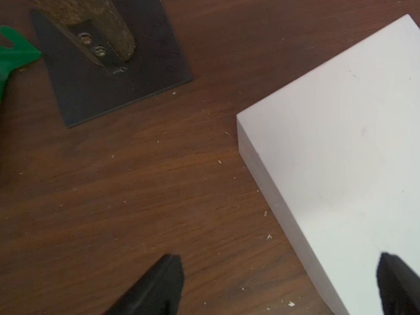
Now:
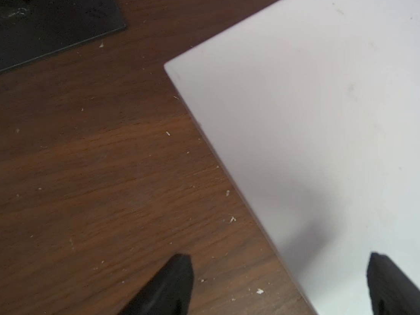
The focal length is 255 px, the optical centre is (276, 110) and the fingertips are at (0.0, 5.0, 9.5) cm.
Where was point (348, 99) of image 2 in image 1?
[357, 137]
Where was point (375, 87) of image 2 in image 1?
[377, 130]
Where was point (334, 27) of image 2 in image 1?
[347, 87]
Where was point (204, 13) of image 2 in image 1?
[250, 66]
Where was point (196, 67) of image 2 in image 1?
[257, 117]
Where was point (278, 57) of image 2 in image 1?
[306, 108]
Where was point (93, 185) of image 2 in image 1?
[162, 201]
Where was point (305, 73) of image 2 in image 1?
[325, 119]
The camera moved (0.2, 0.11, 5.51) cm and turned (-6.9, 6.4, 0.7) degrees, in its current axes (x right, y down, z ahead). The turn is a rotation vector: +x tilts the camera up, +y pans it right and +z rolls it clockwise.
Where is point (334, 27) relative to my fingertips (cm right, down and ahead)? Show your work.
Match in image 1: (347, 87)
Lens distortion: small, but non-square pixels can throw off triangulation
Depth by eye: about 12.4 cm
Right of the camera: about 2.8 cm
Down from the camera: about -3.8 cm
Offset = (right, down, depth) - fingertips = (2.8, -3.8, 12.4) - (0.0, 5.0, 9.5) = (2.8, -8.8, 2.9) cm
Between the fingers? no
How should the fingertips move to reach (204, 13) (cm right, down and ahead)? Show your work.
Match in image 1: (250, 66)
Lens distortion: small, but non-square pixels can throw off triangulation
Depth by eye: about 26.1 cm
Right of the camera: about -7.4 cm
Down from the camera: about -9.3 cm
Offset = (right, down, depth) - fingertips = (-7.4, -9.3, 26.1) - (0.0, 5.0, 9.5) = (-7.4, -14.3, 16.6) cm
Between the fingers? no
